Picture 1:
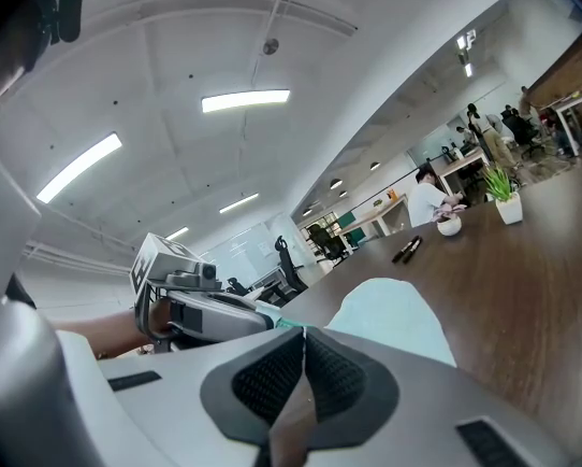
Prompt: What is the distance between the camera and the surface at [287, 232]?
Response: 5.97 m

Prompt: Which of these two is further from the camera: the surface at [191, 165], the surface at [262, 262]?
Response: the surface at [262, 262]

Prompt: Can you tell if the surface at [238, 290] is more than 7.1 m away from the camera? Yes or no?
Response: no

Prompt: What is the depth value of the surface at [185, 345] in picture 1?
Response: 0.14 m

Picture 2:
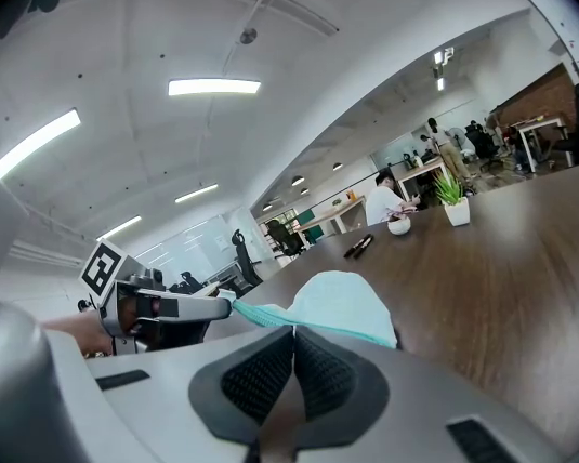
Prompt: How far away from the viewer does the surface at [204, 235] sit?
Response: 4.95 m

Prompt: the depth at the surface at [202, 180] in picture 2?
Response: 4.91 m

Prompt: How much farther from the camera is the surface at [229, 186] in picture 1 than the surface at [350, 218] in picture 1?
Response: 1.21 m

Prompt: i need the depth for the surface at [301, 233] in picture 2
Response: 2.94 m

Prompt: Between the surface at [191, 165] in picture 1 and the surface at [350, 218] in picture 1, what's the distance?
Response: 3.87 m

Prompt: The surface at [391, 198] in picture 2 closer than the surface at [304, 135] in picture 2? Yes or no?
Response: yes

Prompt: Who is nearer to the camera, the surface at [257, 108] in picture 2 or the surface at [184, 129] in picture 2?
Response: the surface at [184, 129] in picture 2

